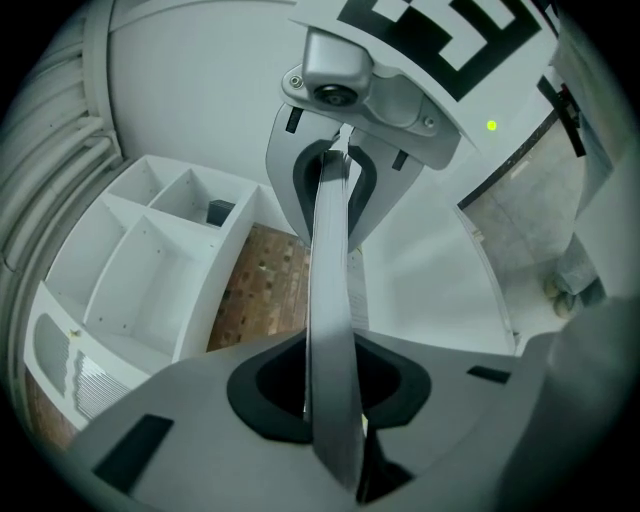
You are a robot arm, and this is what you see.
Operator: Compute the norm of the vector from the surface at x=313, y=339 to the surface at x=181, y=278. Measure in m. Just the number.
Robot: 0.685
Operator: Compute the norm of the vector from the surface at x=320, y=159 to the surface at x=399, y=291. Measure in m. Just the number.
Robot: 0.403
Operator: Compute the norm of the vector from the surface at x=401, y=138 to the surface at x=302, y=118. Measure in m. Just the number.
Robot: 0.051
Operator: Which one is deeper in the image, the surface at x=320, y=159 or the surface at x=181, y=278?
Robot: surface at x=181, y=278
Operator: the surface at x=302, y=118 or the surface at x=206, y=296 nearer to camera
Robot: surface at x=302, y=118
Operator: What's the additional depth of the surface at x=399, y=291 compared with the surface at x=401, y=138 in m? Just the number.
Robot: 0.335
